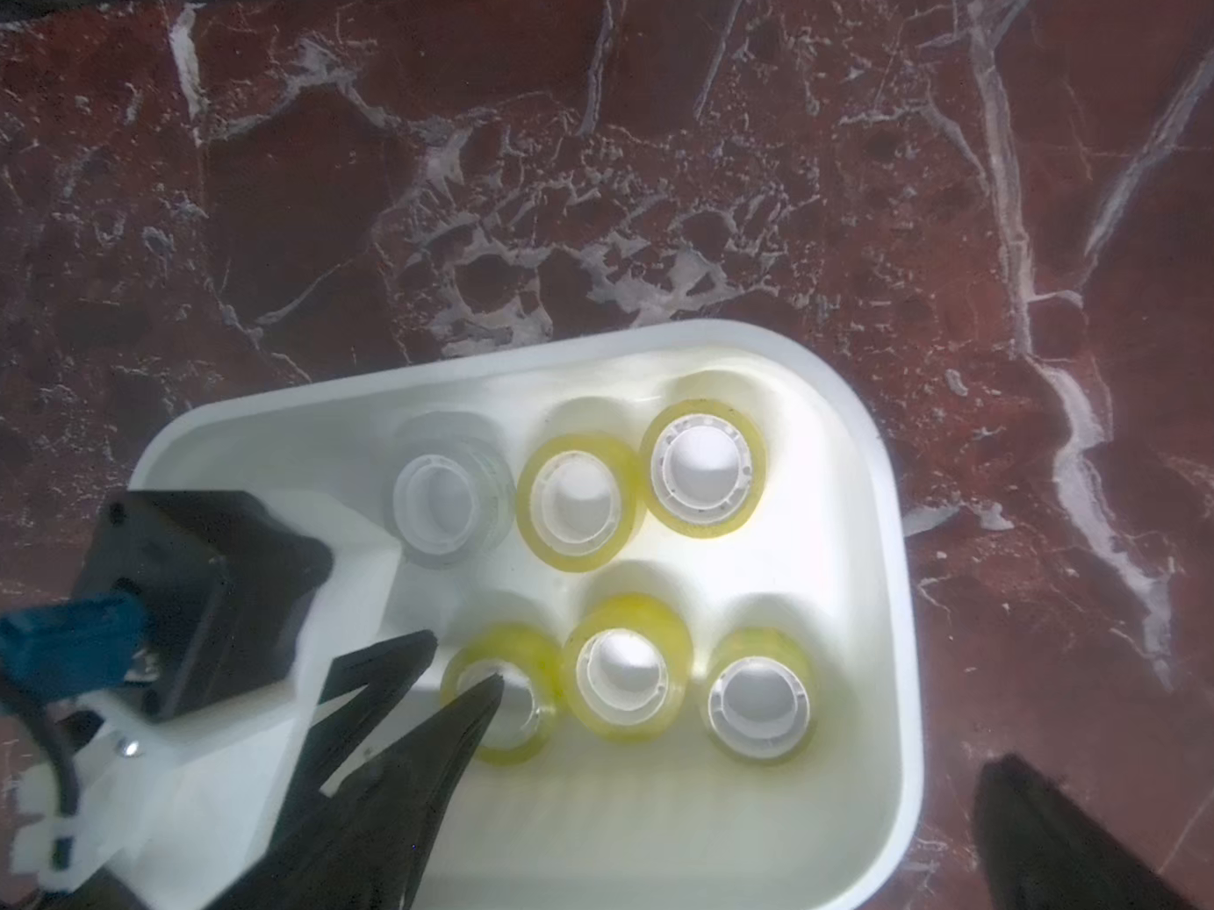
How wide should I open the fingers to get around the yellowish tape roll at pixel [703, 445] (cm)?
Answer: 4.3 centimeters.
